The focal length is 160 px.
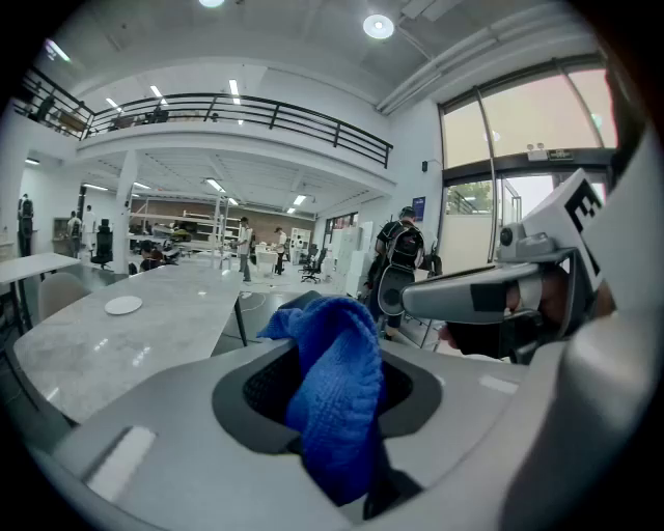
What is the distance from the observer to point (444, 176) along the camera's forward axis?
2.182m

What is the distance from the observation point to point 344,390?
0.062 meters

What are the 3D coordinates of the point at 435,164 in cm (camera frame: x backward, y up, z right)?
(-213.2, 173.4, 185.0)

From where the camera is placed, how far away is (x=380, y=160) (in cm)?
307.7

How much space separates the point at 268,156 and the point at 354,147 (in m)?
1.781

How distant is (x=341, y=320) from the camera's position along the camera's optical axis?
0.093m

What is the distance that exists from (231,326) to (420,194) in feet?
11.292

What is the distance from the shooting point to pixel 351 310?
9.3 cm

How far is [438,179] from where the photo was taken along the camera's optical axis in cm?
219.8

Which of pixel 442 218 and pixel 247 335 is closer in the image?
pixel 247 335

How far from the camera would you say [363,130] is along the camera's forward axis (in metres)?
2.770

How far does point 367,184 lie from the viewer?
287.0 centimetres

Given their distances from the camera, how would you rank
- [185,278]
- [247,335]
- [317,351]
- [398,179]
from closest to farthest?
[317,351], [185,278], [247,335], [398,179]

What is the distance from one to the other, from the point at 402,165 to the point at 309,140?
1.965m

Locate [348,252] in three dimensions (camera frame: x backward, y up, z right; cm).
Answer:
(-383.9, 28.4, 48.0)

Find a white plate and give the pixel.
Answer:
[122, 306]

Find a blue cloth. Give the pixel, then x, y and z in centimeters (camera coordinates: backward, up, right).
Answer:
(338, 394), at (-6.1, -6.1, 0.5)

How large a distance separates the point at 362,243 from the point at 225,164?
3651mm

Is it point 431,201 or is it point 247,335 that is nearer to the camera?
point 247,335
